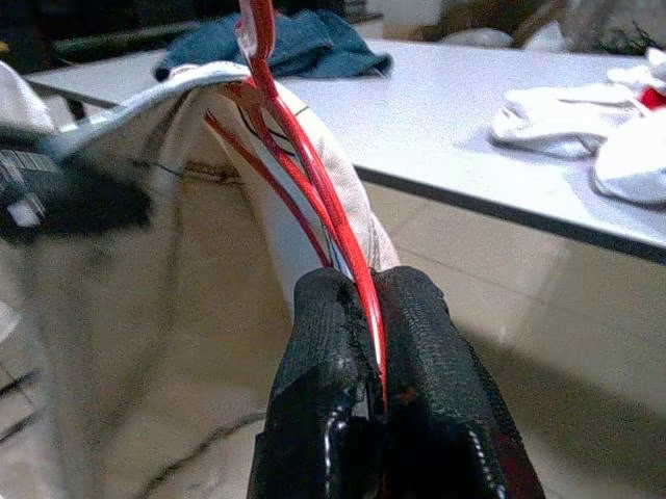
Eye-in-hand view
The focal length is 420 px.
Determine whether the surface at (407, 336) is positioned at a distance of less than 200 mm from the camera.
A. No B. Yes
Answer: B. Yes
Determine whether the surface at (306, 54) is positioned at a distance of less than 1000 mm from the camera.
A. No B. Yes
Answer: B. Yes
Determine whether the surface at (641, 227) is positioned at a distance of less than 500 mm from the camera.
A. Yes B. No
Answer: A. Yes
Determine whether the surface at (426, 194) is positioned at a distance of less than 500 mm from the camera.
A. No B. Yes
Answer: B. Yes
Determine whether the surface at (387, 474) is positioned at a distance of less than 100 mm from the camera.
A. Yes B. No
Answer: A. Yes
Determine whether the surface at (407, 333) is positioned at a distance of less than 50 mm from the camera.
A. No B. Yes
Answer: A. No
